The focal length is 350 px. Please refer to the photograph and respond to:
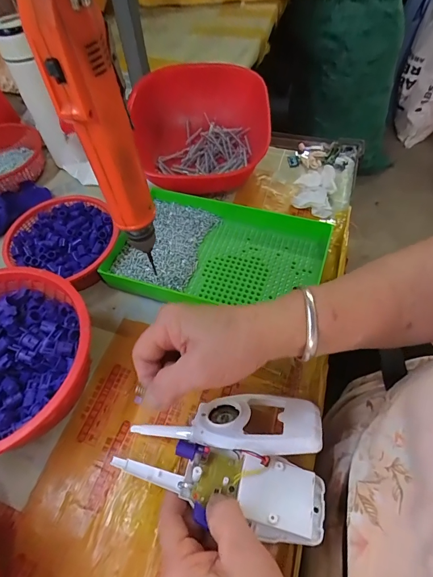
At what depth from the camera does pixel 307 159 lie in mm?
541

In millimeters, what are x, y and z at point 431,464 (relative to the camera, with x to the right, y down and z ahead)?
(123, 101, 202)

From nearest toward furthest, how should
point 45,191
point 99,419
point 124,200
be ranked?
point 124,200
point 99,419
point 45,191

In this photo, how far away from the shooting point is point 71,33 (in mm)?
170

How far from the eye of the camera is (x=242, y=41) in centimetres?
85.4

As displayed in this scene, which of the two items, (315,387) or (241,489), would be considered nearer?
(241,489)

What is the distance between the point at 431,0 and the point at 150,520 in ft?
6.119

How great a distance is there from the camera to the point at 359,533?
0.245m

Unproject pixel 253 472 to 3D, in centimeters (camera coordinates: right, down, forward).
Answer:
(2.9, 14.5, 27.9)

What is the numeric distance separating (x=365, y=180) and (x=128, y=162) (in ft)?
5.416

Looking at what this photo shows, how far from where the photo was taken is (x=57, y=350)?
1.082 feet

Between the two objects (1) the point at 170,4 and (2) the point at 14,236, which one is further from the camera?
(1) the point at 170,4

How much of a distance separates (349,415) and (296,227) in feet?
0.741

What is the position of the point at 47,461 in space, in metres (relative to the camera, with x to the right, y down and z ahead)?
(-0.159, 0.163, 0.333)

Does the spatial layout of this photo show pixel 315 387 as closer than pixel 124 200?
No

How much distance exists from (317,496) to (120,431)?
0.184m

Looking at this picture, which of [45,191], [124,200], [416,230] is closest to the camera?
[124,200]

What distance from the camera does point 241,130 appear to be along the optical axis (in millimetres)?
535

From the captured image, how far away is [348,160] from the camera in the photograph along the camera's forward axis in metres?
0.535

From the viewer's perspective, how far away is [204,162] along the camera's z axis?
0.526 meters

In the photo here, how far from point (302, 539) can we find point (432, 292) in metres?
0.217

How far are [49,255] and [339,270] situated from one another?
349 millimetres

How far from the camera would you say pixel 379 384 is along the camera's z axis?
386 millimetres
